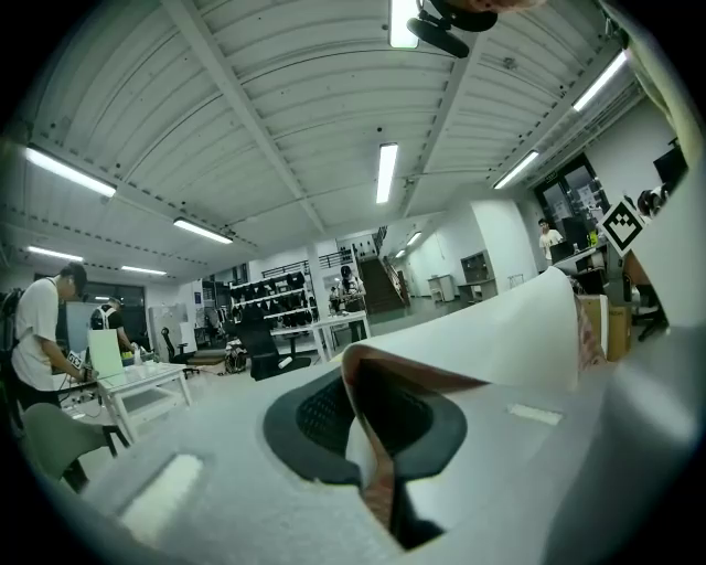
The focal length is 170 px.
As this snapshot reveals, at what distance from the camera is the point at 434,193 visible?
3199 millimetres

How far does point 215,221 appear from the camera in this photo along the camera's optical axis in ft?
7.989

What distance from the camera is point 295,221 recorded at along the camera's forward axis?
131.07 inches

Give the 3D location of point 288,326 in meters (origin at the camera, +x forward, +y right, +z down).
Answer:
(3.410, -1.451, 1.012)

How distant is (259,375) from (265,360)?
0.239 meters

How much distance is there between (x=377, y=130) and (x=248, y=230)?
3046 mm

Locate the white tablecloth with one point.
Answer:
(496, 343)

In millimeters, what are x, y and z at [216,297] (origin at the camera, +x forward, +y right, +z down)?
(4346, -4350, 560)

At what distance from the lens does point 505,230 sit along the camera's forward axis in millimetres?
2768

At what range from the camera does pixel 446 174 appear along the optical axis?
96.67 inches

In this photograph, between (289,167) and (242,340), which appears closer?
(242,340)

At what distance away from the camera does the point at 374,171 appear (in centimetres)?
235.1

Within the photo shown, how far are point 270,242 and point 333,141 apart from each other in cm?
304.2

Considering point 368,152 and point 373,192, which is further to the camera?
point 373,192

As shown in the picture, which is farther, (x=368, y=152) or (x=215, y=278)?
(x=215, y=278)

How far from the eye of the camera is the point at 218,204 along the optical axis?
2.091 meters

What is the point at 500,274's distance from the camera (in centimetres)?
274.1

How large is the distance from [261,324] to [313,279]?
82.56 inches
